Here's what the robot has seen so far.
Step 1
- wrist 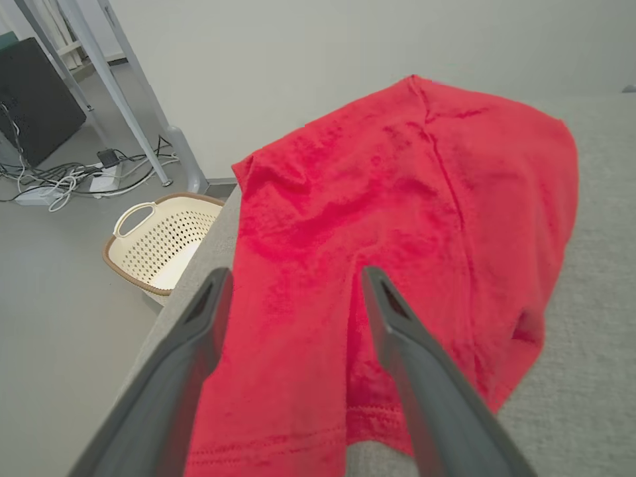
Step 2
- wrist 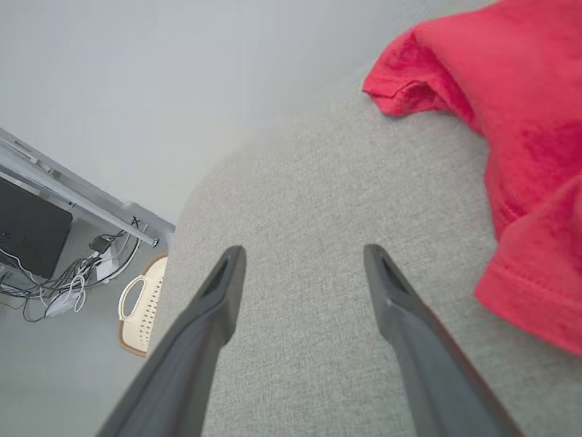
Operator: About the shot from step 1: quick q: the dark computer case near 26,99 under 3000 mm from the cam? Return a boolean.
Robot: true
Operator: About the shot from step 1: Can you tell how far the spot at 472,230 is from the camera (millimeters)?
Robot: 154
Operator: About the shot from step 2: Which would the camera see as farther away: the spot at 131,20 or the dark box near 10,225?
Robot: dark box near 10,225
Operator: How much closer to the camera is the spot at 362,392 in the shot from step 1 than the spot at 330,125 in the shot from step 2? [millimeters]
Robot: 139
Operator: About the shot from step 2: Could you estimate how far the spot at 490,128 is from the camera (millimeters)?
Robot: 135
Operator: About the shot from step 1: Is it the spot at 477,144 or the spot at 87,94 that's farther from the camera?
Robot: spot at 87,94
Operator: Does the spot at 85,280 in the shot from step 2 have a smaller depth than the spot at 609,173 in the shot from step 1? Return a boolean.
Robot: false
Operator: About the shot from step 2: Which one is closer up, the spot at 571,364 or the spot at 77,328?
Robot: spot at 571,364
